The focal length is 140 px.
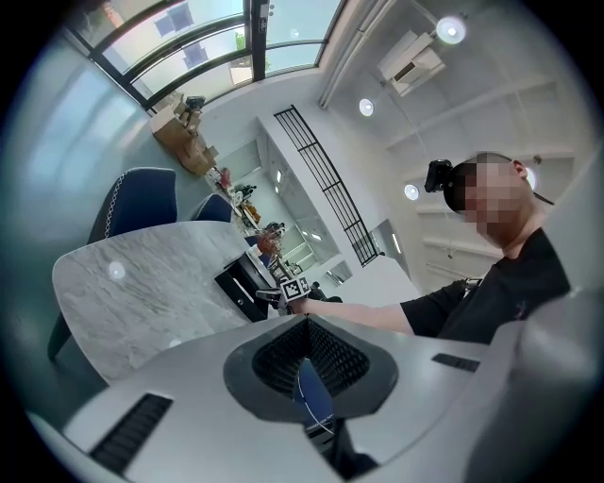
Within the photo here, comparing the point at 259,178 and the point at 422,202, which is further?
the point at 259,178

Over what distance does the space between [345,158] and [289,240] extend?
4088 mm

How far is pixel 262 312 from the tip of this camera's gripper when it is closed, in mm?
492

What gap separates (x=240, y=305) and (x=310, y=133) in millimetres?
5002

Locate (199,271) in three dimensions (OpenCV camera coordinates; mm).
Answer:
(-323, 87, 380)

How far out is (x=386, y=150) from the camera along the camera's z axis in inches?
167.95

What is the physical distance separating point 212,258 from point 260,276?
0.27m

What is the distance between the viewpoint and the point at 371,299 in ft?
10.83

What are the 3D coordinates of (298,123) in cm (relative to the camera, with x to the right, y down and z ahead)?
(-17.2, -379.8, 371.7)

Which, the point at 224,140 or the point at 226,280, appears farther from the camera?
the point at 224,140

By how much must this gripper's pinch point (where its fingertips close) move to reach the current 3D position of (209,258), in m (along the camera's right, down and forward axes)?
(-0.364, 0.002, 0.366)

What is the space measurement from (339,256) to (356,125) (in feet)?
15.12

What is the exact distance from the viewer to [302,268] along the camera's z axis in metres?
6.65

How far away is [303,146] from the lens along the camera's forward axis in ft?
12.86

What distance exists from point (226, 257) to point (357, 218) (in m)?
4.60

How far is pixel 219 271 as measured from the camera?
49.6 cm

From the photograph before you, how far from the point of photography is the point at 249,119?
3228 mm

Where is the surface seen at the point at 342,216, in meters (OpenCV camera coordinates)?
(1.231, -0.870, 4.500)

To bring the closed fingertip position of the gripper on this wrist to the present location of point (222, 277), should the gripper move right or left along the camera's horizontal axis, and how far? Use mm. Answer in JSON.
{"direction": "left", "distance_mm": 284}

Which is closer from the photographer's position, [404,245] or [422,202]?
[422,202]

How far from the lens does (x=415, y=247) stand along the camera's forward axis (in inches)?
201.78

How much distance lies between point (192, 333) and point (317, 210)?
4327mm

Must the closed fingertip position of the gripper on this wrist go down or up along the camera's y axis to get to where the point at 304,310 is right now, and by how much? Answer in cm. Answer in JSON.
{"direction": "down", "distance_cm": 18.3}

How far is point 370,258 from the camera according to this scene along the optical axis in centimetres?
496.1

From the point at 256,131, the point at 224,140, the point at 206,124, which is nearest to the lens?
the point at 206,124

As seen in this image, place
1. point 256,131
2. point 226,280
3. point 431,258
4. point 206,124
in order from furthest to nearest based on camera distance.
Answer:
point 431,258 → point 256,131 → point 206,124 → point 226,280

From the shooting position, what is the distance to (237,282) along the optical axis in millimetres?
535
